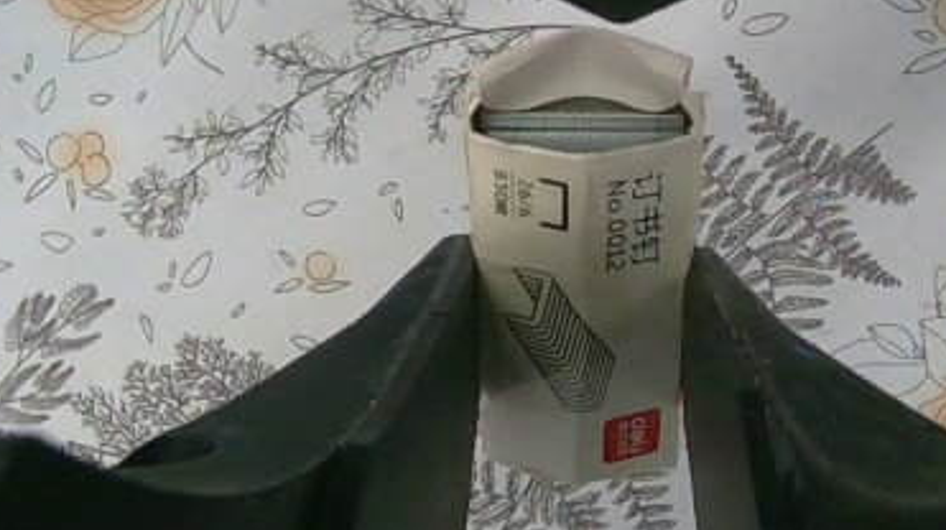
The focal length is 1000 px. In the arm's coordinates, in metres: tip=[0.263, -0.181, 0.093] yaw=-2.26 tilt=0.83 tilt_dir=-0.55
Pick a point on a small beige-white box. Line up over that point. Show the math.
Small beige-white box: at (580, 235)
Going straight down, the gripper lands at: (582, 265)
Offset right in the image ≈ 0.003 m
Offset up in the image ≈ 0.009 m
Image right, in the arm's axes = (cos(yaw), sin(yaw)) = (cos(-2.26), sin(-2.26)) = (-0.636, -0.772)
Image up, in the arm's axes = (-sin(yaw), cos(yaw)) = (0.772, -0.636)
Move = offset right · image right + offset up · image up = 0.003 · (-0.636, -0.772) + 0.009 · (0.772, -0.636) = (0.005, -0.008) m
Target = tip + move = (0.263, -0.181) + (0.005, -0.008) = (0.268, -0.189) m
Distance to move = √(0.005² + (-0.008)²) = 0.009 m
Already lined up (within 0.02 m)? 0.009 < 0.02, so yes
